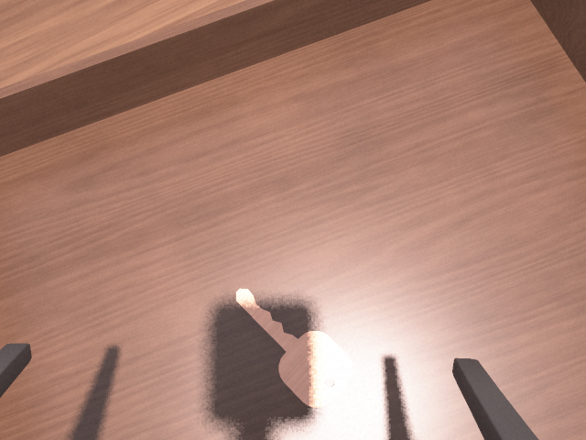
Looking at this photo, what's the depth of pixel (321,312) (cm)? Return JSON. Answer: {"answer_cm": 22.4}
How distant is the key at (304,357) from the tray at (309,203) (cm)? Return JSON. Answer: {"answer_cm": 7.0}
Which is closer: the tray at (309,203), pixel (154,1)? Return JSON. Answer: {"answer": "tray at (309,203)"}
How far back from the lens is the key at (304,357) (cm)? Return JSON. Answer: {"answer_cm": 21.5}
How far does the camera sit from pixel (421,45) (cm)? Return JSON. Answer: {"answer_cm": 26.3}
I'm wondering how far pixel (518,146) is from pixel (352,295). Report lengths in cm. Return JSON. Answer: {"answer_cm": 10.6}
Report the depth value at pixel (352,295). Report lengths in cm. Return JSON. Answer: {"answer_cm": 22.5}
